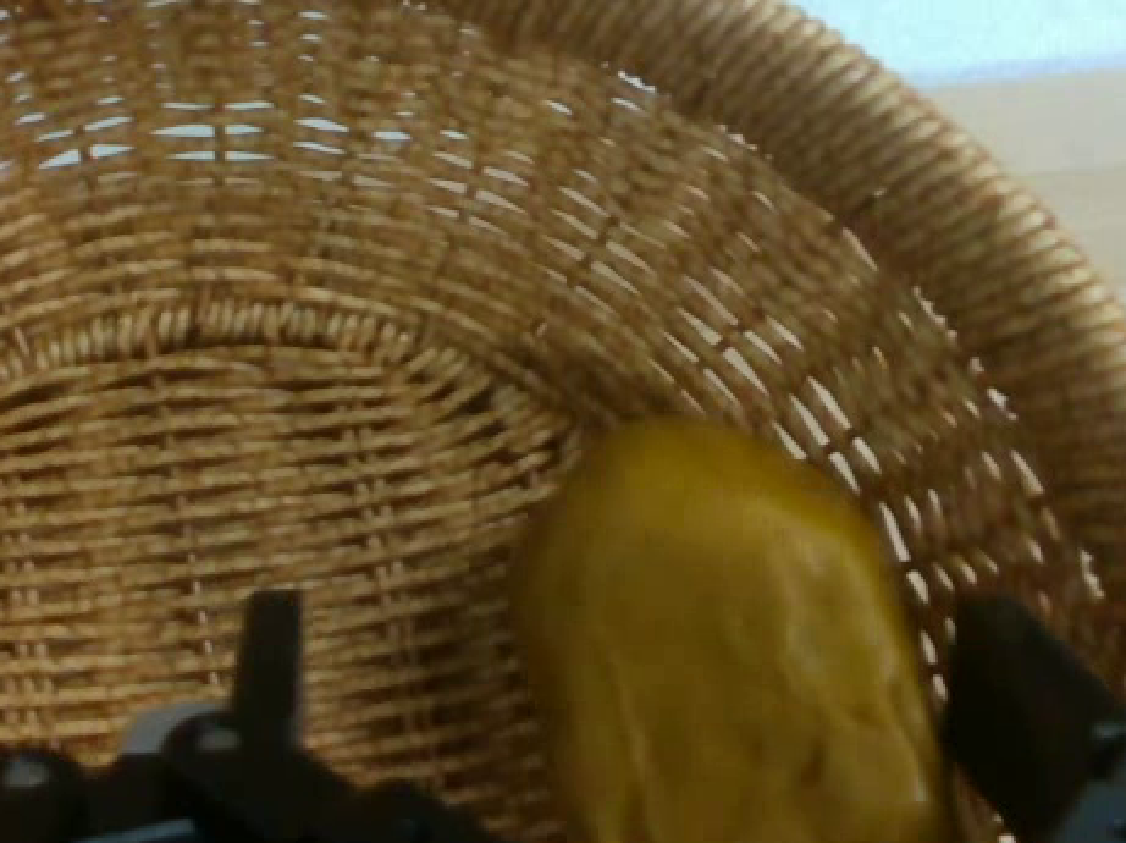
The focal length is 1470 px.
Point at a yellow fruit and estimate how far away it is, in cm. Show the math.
Pixel: (726, 675)
Endpoints: (546, 746), (904, 615)
Size in the image = √((904 - 546)² + (746 - 615)²) = 381 px
Physical size ≈ 4.9 cm
Distance = focal length · physical size / size in the image = 1470 · 4.9 / 381 = 18.9 cm
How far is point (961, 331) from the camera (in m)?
0.200
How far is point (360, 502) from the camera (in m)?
0.253
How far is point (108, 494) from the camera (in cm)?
25.5
